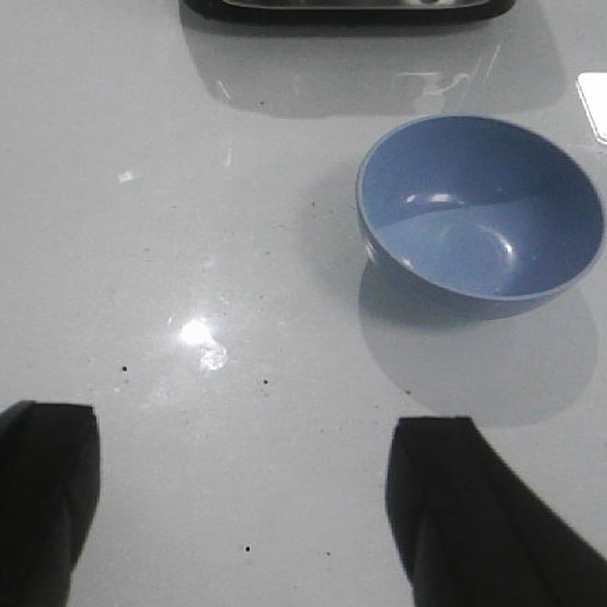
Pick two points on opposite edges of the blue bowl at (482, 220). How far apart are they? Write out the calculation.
Physical size ≈ 13.2 cm
Opposite edges: (364, 159), (595, 257)
Size in the image = √((595 - 364)² + (257 - 159)²) = 251 px
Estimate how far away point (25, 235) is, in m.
0.422
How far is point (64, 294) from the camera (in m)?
0.397
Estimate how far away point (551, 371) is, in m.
0.375
